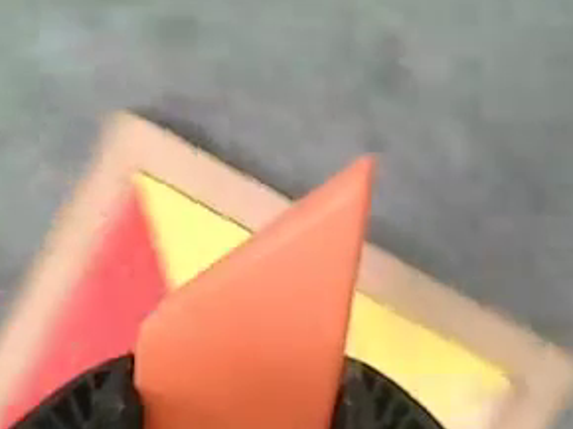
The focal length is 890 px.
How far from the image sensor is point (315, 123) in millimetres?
205

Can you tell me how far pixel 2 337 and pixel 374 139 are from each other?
0.098 metres

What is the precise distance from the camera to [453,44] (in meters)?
0.203

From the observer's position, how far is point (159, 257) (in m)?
0.204

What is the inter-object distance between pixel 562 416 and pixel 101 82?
13.6 cm

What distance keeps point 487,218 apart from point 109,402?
120 millimetres

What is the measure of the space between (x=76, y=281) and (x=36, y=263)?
0.46 inches

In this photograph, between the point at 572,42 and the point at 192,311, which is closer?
the point at 192,311

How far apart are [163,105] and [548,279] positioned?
10.0 cm

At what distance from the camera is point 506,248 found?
211 mm

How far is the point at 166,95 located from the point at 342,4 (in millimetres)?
45

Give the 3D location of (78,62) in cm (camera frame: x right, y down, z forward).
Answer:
(-4.7, -3.4, 20.3)

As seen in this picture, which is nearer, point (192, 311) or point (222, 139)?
point (192, 311)

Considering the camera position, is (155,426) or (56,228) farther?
(56,228)

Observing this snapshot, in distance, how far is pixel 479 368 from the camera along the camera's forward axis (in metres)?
0.208

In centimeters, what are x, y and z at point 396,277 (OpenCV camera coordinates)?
(2.5, 1.5, 20.5)

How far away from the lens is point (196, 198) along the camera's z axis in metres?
0.203

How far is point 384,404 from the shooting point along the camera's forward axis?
0.118m

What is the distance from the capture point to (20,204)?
207 mm

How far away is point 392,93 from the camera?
20.5 cm

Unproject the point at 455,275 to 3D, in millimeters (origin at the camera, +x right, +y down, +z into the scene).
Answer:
(40, 15, 212)
